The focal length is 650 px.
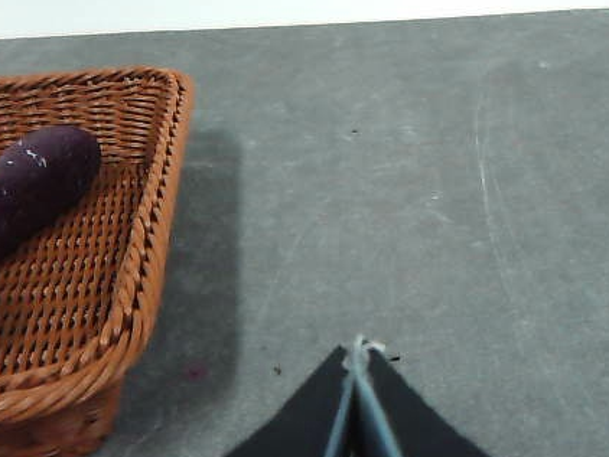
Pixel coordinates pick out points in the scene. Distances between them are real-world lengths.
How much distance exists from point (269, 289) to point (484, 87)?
0.31 m

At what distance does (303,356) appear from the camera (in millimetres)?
296

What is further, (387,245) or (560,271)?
(387,245)

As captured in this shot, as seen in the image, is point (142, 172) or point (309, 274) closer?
point (309, 274)

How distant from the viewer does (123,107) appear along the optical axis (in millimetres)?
428

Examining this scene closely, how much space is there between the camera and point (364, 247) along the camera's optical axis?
0.36 meters

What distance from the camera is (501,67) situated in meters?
0.58

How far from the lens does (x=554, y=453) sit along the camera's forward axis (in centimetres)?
24.3

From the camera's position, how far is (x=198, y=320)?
0.32 m

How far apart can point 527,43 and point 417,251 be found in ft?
1.23

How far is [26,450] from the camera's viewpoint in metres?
0.24

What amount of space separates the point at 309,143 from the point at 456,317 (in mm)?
207

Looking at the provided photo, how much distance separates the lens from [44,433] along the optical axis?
231 millimetres

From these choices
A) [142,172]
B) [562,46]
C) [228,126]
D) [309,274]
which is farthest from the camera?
[562,46]

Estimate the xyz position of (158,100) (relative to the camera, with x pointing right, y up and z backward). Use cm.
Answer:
(-9.1, 8.1, -42.0)

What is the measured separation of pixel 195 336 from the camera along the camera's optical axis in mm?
311

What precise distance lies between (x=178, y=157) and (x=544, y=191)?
0.734 ft

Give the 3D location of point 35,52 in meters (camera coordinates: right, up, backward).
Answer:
(-0.262, 0.172, -0.668)

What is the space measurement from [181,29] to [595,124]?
44.4 centimetres

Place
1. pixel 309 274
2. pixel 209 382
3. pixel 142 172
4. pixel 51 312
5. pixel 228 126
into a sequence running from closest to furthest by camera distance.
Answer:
1. pixel 209 382
2. pixel 51 312
3. pixel 309 274
4. pixel 142 172
5. pixel 228 126

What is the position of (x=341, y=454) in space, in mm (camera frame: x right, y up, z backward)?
(6, -35, -100)

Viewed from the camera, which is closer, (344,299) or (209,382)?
(209,382)
